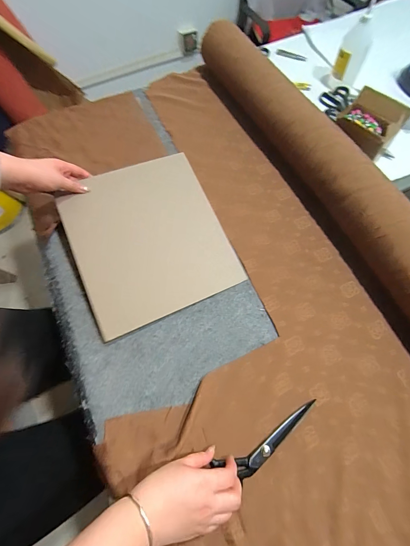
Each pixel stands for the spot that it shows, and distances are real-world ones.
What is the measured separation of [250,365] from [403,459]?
279 mm

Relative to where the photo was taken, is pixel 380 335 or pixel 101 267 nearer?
pixel 380 335

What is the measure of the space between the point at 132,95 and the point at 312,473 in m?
1.010

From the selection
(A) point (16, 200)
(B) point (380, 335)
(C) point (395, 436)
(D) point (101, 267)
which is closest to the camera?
(C) point (395, 436)

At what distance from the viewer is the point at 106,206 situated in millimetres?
595

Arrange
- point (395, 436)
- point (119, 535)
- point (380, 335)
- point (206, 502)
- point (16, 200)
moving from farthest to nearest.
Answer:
point (16, 200)
point (380, 335)
point (395, 436)
point (206, 502)
point (119, 535)

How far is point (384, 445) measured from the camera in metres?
0.429

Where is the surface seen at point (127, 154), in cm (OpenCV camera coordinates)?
(-20.7, -31.9, 72.1)

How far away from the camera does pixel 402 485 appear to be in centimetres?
40.6

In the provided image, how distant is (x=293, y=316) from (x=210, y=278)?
0.185 meters

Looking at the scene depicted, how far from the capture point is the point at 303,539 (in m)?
0.399

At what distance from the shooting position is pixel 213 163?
0.676m

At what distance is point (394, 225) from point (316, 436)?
0.391m

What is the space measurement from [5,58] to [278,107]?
1.145 meters

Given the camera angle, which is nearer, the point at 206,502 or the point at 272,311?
the point at 206,502

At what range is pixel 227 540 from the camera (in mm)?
399

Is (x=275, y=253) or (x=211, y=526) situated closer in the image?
(x=211, y=526)

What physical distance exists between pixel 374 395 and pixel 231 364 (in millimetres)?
255

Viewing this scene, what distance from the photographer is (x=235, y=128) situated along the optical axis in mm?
713

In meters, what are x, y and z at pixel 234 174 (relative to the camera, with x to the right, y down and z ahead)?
(0.076, -0.249, 0.660)

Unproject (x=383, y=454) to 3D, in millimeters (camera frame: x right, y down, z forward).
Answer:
(291, 296, 424)

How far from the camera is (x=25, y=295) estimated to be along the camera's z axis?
143.3 centimetres

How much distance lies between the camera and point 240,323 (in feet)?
1.719
